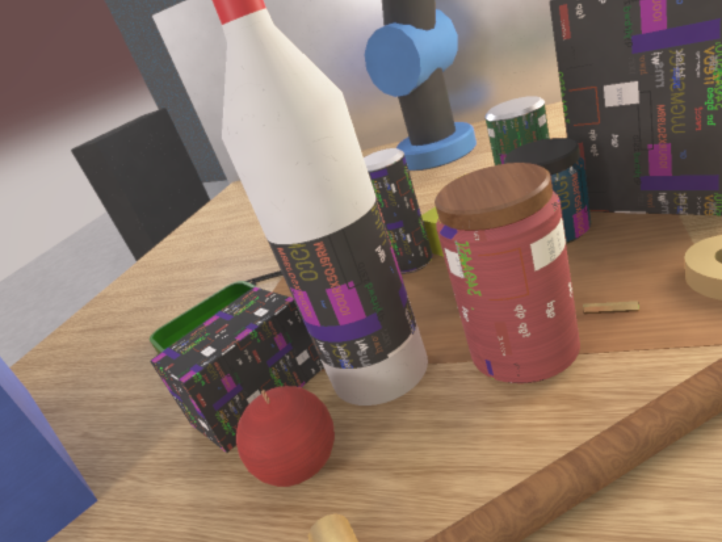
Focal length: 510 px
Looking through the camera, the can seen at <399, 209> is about 552 millimetres away.
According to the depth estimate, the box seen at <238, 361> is 419 millimetres from the camera.
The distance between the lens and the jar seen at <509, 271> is 338 millimetres.
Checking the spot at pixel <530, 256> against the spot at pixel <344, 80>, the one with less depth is the spot at pixel <530, 256>.
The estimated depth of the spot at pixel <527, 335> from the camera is 361 millimetres.
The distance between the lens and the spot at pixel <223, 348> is 416 millimetres.
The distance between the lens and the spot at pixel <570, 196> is 514 millimetres.
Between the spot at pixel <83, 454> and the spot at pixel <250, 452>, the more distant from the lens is the spot at pixel <83, 454>.
